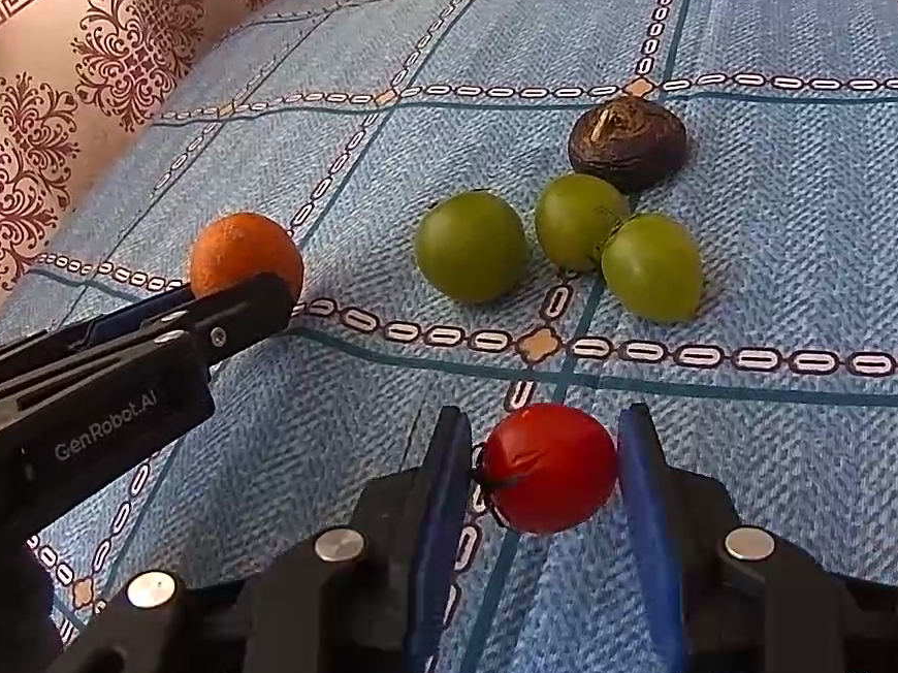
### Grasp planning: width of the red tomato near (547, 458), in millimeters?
25 mm

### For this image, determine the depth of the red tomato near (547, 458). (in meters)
0.107 m

